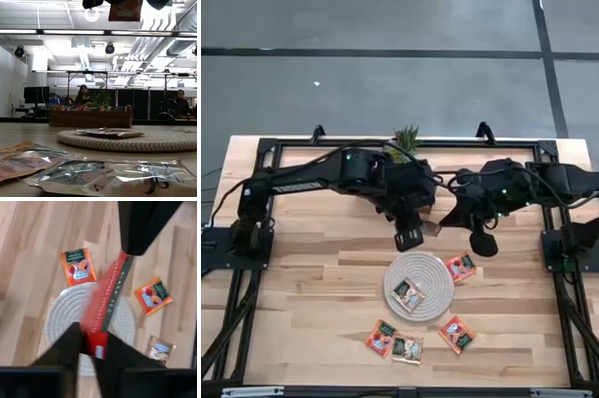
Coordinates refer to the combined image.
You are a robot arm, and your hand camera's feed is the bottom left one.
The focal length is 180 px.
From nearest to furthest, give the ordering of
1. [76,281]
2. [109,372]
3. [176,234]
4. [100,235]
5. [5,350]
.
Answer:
[109,372] < [5,350] < [76,281] < [100,235] < [176,234]

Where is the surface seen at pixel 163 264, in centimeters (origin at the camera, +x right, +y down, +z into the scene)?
(15.8, -8.5, 46.4)

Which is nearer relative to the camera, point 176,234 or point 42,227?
point 42,227

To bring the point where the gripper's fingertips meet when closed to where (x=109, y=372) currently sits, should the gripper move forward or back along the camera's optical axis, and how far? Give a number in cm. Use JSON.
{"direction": "back", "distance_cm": 3.7}

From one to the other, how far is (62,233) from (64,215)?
4.6 centimetres

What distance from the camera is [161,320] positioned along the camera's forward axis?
0.441m

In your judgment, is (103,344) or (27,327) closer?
(103,344)

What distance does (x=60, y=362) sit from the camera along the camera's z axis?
0.059 metres

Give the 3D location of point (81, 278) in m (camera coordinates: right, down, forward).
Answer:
(-0.039, -0.045, 0.386)

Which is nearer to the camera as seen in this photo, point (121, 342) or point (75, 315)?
point (121, 342)

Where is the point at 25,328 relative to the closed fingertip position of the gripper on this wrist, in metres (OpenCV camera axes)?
(-0.139, 0.037, 0.228)

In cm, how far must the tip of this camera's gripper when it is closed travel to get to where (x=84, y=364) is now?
27.7

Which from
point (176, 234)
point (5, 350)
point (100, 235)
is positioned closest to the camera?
point (5, 350)

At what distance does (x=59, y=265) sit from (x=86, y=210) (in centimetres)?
14.9

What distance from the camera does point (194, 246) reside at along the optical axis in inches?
19.75

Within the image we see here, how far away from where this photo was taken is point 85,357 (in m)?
0.363

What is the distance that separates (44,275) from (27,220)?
0.128 m

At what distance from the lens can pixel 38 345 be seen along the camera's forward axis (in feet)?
1.121

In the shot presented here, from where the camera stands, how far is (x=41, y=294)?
0.356 m

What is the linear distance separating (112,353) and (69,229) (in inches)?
14.83

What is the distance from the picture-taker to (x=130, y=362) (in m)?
0.064

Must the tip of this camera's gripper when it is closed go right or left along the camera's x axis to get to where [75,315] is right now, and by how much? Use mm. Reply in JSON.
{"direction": "left", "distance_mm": 43}

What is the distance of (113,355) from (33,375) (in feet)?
0.134

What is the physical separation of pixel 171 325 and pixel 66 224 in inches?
13.43

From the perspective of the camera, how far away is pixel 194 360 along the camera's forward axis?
445 mm

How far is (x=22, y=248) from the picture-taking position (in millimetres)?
354

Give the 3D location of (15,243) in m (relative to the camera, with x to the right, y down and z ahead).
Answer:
(-0.174, -0.119, 0.352)
